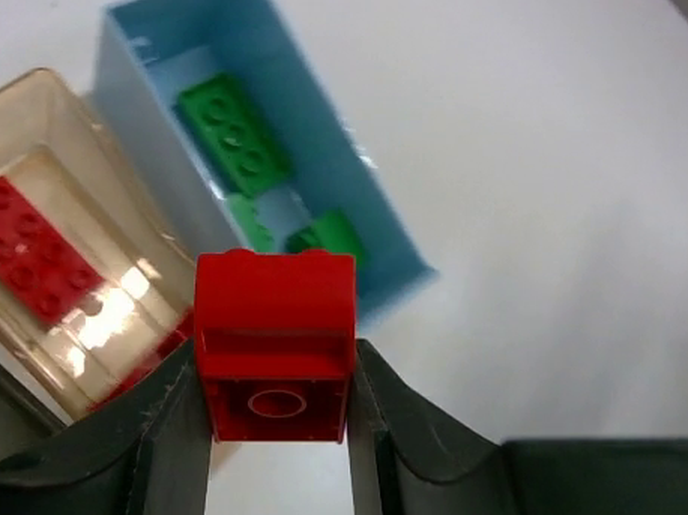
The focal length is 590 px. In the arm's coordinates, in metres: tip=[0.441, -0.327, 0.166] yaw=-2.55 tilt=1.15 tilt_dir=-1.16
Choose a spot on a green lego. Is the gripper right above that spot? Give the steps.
Green lego: pixel (217, 110)
Going straight down, the gripper lands at: (281, 350)
Offset right in the picture ~ 0.010 m (as if seen from straight overhead; perspective puts the point's pixel left of the landing spot)
Offset up in the picture ~ 0.137 m
Picture right, in the arm's axes = (cos(yaw), sin(yaw)) = (cos(-2.55), sin(-2.55)) = (-0.830, -0.558)
Picture up, in the arm's axes = (-sin(yaw), cos(yaw)) = (0.558, -0.830)
Move = offset right * picture right + offset up * picture up = 0.010 * (-0.830, -0.558) + 0.137 * (0.558, -0.830) = (0.068, -0.119) m
Target = tip + move = (0.441, -0.327) + (0.068, -0.119) = (0.509, -0.446) m
Length of the move = sqrt(0.068**2 + (-0.119)**2) = 0.137 m
Lined up (within 0.02 m)? 0.137 >= 0.02, so no
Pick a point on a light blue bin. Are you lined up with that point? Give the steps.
Light blue bin: pixel (173, 36)
Going straight down, the gripper lands at: (281, 350)
Offset right in the picture ~ -0.016 m
Offset up in the picture ~ 0.161 m
Picture right, in the arm's axes = (cos(yaw), sin(yaw)) = (cos(-2.55), sin(-2.55)) = (-0.830, -0.558)
Picture up, in the arm's axes = (-sin(yaw), cos(yaw)) = (0.558, -0.830)
Move = offset right * picture right + offset up * picture up = -0.016 * (-0.830, -0.558) + 0.161 * (0.558, -0.830) = (0.103, -0.125) m
Target = tip + move = (0.441, -0.327) + (0.103, -0.125) = (0.544, -0.452) m
Length of the move = sqrt(0.103**2 + (-0.125)**2) = 0.162 m
Lined up (within 0.02 m)? 0.162 >= 0.02, so no
